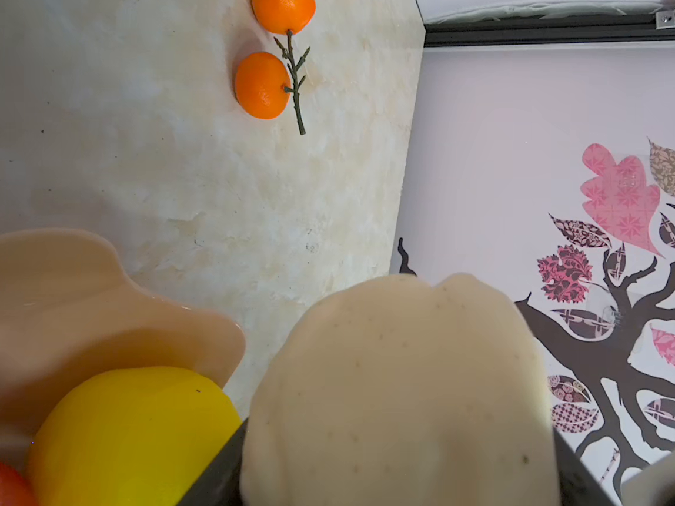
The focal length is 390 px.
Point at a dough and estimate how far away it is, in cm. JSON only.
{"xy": [399, 473], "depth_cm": 6.1}
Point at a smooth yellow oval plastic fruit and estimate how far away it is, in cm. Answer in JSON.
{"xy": [132, 434], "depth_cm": 14.4}
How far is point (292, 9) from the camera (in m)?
0.28
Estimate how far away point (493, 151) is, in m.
0.70
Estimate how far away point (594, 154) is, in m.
0.65
